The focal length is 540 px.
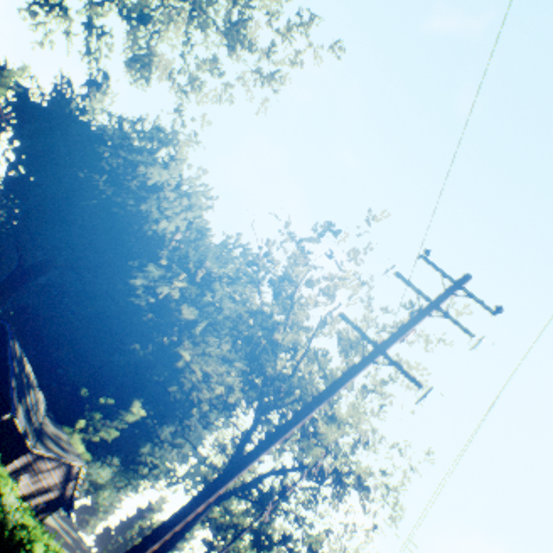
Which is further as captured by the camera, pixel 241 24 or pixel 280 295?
pixel 280 295

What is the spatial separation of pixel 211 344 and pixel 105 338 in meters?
11.6

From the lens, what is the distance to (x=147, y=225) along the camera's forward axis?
62525mm

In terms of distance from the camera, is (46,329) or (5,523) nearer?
(5,523)

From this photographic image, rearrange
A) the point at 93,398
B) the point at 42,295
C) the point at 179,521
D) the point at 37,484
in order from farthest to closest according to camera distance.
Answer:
the point at 42,295
the point at 93,398
the point at 37,484
the point at 179,521

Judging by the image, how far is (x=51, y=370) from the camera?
6085cm

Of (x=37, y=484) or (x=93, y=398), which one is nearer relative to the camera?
(x=37, y=484)

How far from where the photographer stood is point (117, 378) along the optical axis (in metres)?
60.1

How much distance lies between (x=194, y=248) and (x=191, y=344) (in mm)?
17421

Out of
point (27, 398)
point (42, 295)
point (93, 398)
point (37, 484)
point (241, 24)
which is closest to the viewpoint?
point (241, 24)

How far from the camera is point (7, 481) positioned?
22.1 metres

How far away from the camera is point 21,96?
66.2 m

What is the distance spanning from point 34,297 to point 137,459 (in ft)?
72.9

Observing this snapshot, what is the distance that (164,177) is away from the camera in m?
66.4

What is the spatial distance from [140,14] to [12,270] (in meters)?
64.0

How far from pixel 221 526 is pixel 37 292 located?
3203cm

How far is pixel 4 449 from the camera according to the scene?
34813 mm

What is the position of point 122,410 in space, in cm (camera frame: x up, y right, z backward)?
(-1383, -1598, -5913)

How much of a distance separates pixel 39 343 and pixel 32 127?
2525cm

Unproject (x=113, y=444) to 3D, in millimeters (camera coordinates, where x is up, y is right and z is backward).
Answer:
(-21571, -20933, -73784)

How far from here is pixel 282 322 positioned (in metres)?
37.7

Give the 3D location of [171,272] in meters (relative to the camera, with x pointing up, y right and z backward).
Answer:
(0.65, -10.88, -57.78)

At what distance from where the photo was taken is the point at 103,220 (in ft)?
195
